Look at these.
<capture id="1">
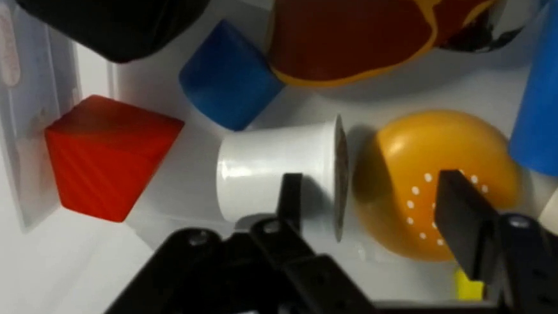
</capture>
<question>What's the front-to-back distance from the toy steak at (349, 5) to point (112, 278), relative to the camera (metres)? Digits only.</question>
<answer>0.100</answer>
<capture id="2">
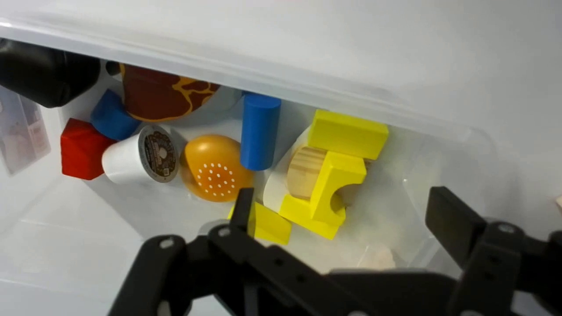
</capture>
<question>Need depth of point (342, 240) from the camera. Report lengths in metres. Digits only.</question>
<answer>0.355</answer>
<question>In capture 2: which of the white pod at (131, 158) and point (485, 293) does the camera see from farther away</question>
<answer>white pod at (131, 158)</answer>
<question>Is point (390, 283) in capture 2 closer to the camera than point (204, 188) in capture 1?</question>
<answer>yes</answer>
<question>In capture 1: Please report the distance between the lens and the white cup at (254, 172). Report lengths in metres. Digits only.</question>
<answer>0.170</answer>
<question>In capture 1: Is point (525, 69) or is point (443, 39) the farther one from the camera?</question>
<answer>point (525, 69)</answer>
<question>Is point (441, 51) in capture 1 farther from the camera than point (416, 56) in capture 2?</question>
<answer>no</answer>
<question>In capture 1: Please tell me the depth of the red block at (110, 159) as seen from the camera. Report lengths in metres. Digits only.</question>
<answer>0.168</answer>
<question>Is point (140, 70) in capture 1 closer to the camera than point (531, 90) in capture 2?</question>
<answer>yes</answer>
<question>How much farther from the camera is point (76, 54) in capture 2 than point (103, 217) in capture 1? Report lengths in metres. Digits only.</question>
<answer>0.050</answer>
